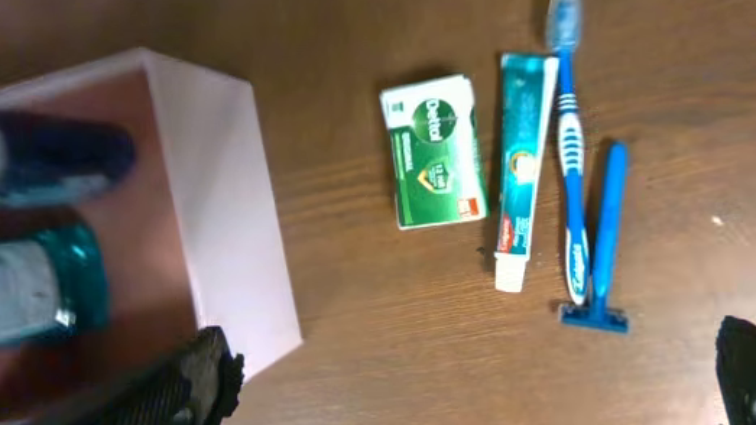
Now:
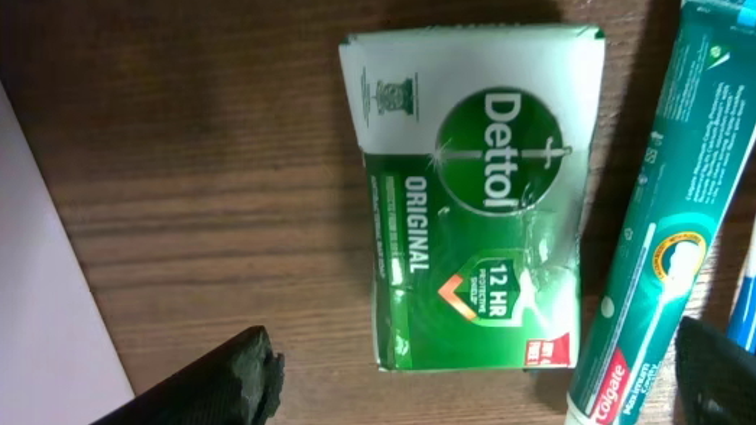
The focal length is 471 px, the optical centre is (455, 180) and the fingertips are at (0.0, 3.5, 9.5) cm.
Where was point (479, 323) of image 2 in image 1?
[434, 192]
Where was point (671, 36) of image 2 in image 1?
[502, 80]
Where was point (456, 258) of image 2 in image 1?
[422, 163]
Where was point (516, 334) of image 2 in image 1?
[451, 197]
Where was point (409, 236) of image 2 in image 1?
[405, 157]
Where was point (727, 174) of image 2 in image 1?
[534, 127]
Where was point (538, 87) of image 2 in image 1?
[443, 96]
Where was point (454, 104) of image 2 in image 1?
[416, 106]
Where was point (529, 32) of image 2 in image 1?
[439, 79]
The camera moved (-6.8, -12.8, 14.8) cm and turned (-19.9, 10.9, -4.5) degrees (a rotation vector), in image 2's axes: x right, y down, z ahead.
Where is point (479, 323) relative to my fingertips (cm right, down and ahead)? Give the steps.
Match in image 1: (434, 192)
Lens distortion: small
Corrected for the turn = (434, 192) rotated by (19.9, -10.9, 4.5) degrees = (344, 15)
Shift in y = 15 - 323 = -308 px
Pixels from centre = 15 - 180 = -165 px
Depth = (focal length * move down - pixels from centre * move ahead) / shift = (471 * (-12.8) - (-165) * 14.8) / (-308) = (-6028.8 - (-2442)) / (-308) = -3586.8 / (-308) = 11.6 cm
Right of the camera = (x - centre x) * depth / focal length = (479 - 455) * 11.6 / 471 = 0.6 cm
Down from the camera = (y - centre y) * depth / focal length = (323 - 180) * 11.6 / 471 = 3.5 cm
From the fingertips = (right, down, depth) - fingertips = (0.6, 3.5, 11.6) - (0.0, 3.5, 9.5) = (0.6, 0.0, 2.1) cm
Would the fingertips close on that exact spot? no
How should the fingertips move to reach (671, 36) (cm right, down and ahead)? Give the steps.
Match in image 1: (502, 80)
Lens distortion: small
Corrected for the turn = (502, 80) rotated by (19.9, -10.9, 4.5) degrees = (428, -112)
Shift in x = 428 - 671 = -243 px
Pixels from centre = 428 - 455 = -27 px
Depth = (focal length * move right - pixels from centre * move ahead) / shift = (471 * (-6.8) - (-27) * 14.8) / (-243) = (-3202.8 - (-399.6)) / (-243) = -2803.2 / (-243) = 11.5 cm
Right of the camera = (x - centre x) * depth / focal length = (671 - 455) * 11.5 / 471 = 5.3 cm
Down from the camera = (y - centre y) * depth / focal length = (36 - 180) * 11.5 / 471 = -3.5 cm
From the fingertips = (right, down, depth) - fingertips = (5.3, -3.5, 11.5) - (0.0, 3.5, 9.5) = (5.3, -7.0, 2.0) cm
Would the fingertips close on that exact spot? no
